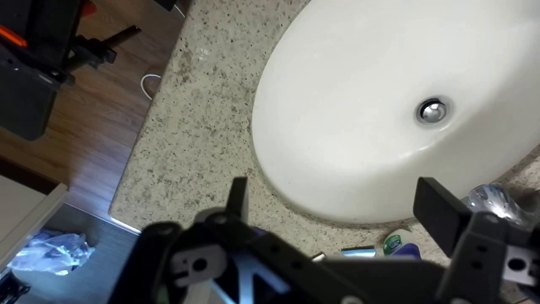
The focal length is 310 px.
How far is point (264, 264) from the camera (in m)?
0.085
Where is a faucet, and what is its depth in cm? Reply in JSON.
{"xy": [491, 200], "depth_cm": 34.7}
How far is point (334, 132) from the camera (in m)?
0.480
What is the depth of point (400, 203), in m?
0.483
